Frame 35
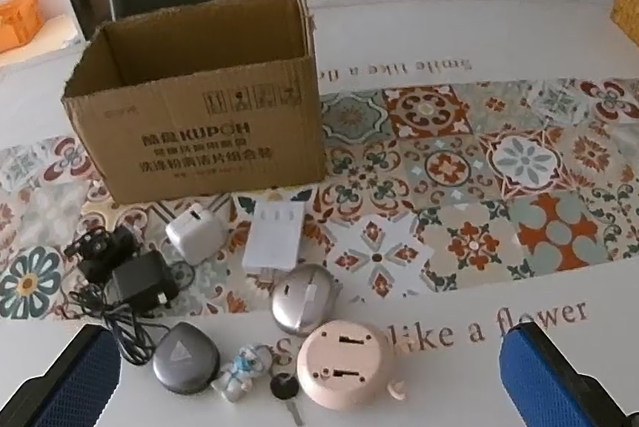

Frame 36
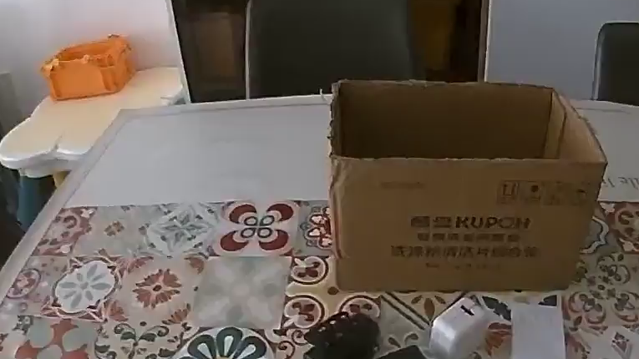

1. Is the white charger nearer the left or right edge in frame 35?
left
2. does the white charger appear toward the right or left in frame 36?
right
